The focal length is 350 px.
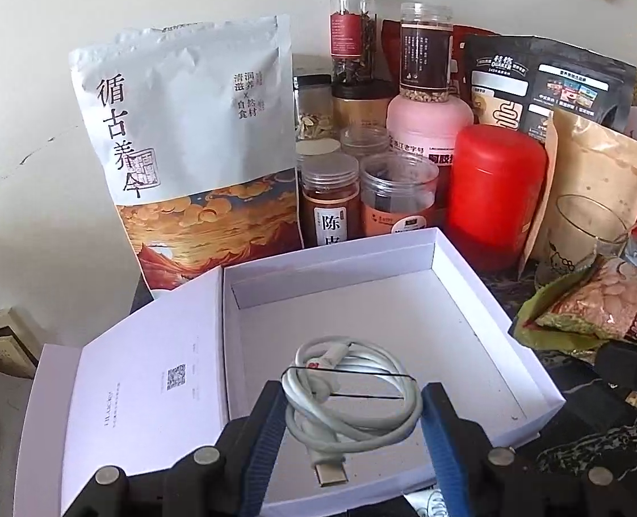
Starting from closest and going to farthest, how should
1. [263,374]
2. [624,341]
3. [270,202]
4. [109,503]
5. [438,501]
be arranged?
[109,503] → [624,341] → [438,501] → [263,374] → [270,202]

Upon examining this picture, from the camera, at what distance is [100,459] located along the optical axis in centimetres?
21.7

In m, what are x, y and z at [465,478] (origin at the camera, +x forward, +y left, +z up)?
(0.062, -0.032, -0.049)

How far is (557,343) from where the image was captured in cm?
11.4

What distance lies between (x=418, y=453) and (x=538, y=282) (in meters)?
0.247

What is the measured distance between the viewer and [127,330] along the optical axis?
1.063 feet

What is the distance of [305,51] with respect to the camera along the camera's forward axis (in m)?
0.426

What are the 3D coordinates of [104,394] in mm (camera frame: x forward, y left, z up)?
(270, 209, -122)

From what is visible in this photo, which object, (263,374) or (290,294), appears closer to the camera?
(263,374)

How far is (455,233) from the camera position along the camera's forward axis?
1.238ft

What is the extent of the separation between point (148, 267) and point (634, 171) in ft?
1.767

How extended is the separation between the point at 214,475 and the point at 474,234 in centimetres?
36.0

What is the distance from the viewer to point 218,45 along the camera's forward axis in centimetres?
24.1

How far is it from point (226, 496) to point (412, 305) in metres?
0.309

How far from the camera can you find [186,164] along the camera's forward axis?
28.3cm

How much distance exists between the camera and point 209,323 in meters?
0.275

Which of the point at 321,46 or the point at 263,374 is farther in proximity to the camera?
the point at 321,46
